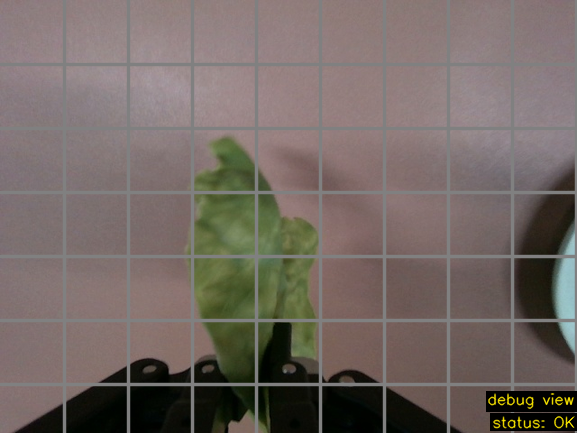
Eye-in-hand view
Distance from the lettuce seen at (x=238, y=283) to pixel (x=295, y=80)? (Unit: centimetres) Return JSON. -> {"value_cm": 16}
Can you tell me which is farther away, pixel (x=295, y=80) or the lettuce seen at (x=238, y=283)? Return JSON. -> {"value": "pixel (x=295, y=80)"}
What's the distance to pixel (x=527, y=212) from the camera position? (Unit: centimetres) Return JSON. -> {"value_cm": 25}
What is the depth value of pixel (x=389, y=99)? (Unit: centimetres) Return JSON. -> {"value_cm": 24}
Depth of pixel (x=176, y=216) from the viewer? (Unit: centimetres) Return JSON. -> {"value_cm": 28}
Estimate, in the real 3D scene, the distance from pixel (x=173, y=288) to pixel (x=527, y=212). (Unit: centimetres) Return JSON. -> {"value_cm": 28}
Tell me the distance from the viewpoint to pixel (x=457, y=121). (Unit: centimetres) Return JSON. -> {"value_cm": 24}
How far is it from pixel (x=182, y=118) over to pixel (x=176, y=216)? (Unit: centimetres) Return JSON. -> {"value_cm": 8}
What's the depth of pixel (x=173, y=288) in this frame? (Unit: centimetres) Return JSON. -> {"value_cm": 29}
